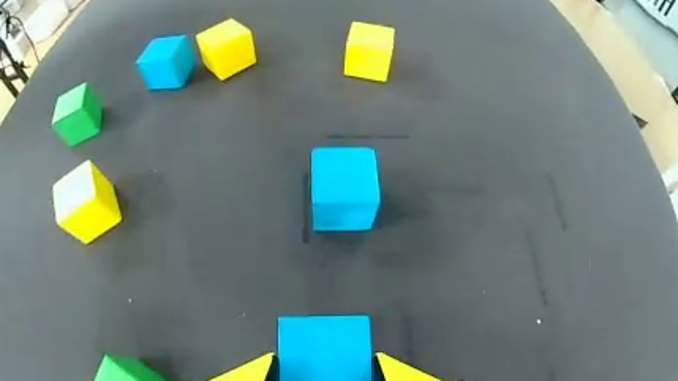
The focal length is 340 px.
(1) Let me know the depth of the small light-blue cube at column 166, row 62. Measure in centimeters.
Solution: Around 18.5 cm.
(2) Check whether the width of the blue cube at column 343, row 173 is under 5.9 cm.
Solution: Yes.
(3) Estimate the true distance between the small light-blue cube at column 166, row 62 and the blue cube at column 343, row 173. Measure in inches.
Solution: Straight line: 6.1 in.
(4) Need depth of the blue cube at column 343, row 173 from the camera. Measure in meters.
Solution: The depth is 0.149 m.
